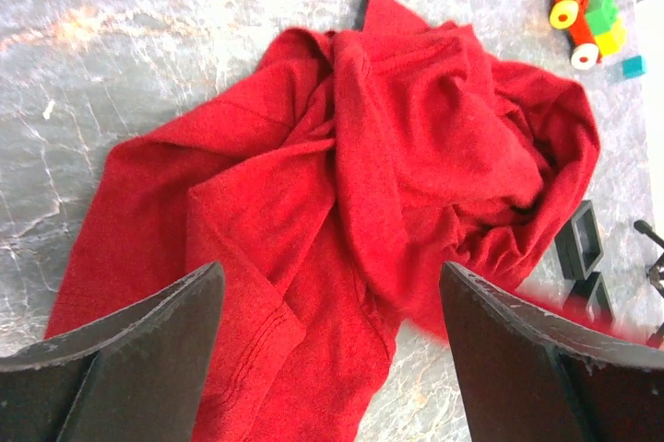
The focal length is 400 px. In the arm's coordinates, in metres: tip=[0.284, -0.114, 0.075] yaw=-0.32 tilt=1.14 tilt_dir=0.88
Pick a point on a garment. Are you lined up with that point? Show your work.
Garment: at (391, 158)
Going straight down, the gripper lands at: (268, 273)
Gap right in the image ~ 0.057 m
Gap up in the image ~ 0.059 m
Image right, in the arm's axes = (cos(yaw), sin(yaw)) = (cos(-0.32), sin(-0.32)) = (0.949, -0.315)
Image up, in the arm's axes = (-sin(yaw), cos(yaw)) = (0.315, 0.949)
Move = gap right * image right + gap up * image up = 0.057 * (0.949, -0.315) + 0.059 * (0.315, 0.949) = (0.073, 0.038) m
New position = tip + move = (0.284, -0.114) + (0.073, 0.038) = (0.357, -0.076) m
Length of the move = sqrt(0.073**2 + 0.038**2) = 0.082 m
Lined up (within 0.02 m)? 0.082 >= 0.02, so no
